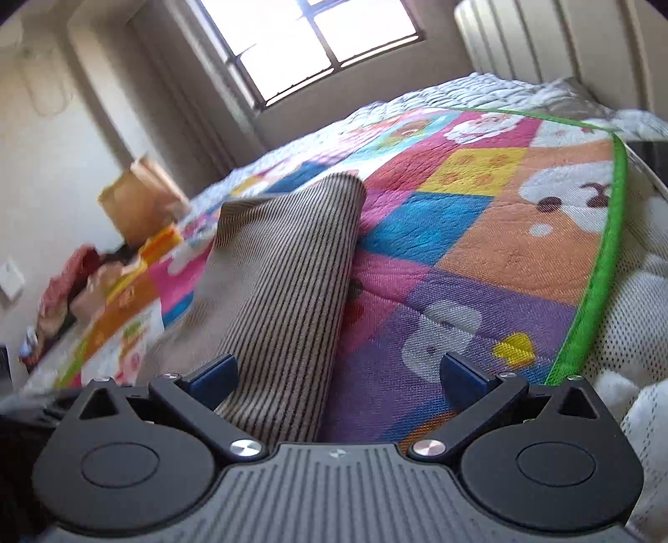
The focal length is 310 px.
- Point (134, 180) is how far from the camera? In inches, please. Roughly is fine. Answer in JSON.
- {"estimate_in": 40}
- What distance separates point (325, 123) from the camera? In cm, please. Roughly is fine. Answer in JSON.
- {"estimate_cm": 205}
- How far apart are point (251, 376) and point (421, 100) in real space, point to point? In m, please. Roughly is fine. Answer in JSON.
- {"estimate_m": 0.96}
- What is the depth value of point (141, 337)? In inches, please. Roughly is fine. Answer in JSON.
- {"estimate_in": 14}
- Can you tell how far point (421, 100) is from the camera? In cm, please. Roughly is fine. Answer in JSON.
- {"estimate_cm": 82}
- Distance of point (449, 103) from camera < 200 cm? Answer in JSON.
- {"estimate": true}
